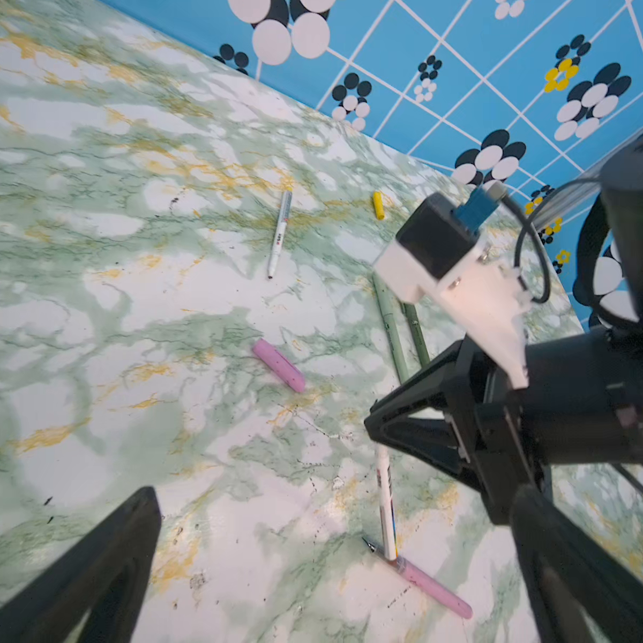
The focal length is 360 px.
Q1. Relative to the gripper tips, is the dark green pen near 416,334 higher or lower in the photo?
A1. higher

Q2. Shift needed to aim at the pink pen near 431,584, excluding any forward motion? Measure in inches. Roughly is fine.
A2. right: 3 inches, then down: 10 inches

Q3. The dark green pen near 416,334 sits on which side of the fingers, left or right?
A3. right

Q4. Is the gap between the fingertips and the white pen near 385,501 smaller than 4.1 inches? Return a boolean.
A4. false

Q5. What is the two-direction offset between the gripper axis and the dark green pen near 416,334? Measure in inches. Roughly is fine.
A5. right: 4 inches, then down: 6 inches

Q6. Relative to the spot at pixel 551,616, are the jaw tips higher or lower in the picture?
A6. higher

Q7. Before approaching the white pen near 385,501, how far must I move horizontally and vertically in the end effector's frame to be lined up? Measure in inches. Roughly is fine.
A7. right: 2 inches, then down: 7 inches

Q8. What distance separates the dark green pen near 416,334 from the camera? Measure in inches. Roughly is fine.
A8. 17 inches

